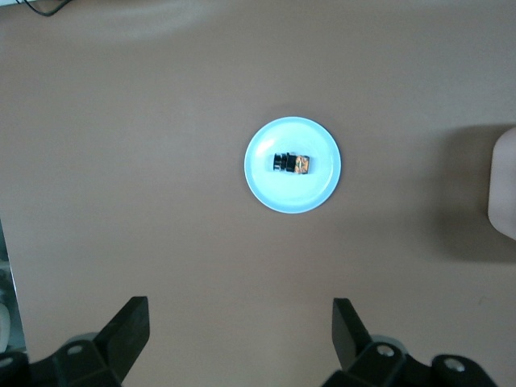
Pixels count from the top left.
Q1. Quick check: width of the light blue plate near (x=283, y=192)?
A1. ~18.4 centimetres

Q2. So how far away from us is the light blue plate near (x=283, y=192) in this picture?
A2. ~62.1 centimetres

